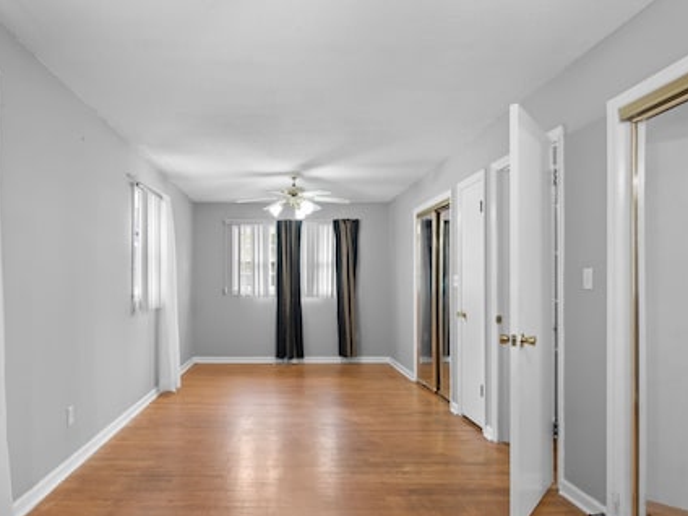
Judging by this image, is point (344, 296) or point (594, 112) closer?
point (594, 112)

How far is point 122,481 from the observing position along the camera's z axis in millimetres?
2878

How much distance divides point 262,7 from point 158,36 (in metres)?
0.60

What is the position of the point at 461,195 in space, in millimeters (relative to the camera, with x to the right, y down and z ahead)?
(1035, -555, 4802)

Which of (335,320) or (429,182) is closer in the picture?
(429,182)

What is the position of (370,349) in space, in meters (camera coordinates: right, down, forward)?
(0.37, 1.40, 7.74)

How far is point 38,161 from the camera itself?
8.69ft

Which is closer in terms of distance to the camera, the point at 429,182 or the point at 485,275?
the point at 485,275

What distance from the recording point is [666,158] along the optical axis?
8.31ft

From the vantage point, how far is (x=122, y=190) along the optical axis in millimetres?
4096

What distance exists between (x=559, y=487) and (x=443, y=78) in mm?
2498

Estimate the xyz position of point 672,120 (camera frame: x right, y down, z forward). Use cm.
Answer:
(143, -60, 249)

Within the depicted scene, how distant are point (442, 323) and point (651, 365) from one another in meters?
3.17

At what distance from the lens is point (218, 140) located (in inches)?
168

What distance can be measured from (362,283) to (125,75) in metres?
5.29

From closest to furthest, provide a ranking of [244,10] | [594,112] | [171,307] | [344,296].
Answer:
1. [244,10]
2. [594,112]
3. [171,307]
4. [344,296]

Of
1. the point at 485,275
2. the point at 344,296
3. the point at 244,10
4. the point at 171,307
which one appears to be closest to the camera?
the point at 244,10

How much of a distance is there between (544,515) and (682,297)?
1274mm

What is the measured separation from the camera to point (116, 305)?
12.8ft

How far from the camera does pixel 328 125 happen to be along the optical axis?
400cm

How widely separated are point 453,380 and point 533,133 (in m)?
2.77

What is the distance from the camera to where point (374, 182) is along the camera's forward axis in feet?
20.5

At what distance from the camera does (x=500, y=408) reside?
397 cm
